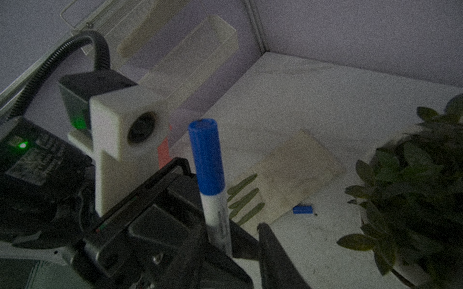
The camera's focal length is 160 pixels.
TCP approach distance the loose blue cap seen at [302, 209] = 155 millimetres
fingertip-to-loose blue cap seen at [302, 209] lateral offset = Right: 144 millimetres
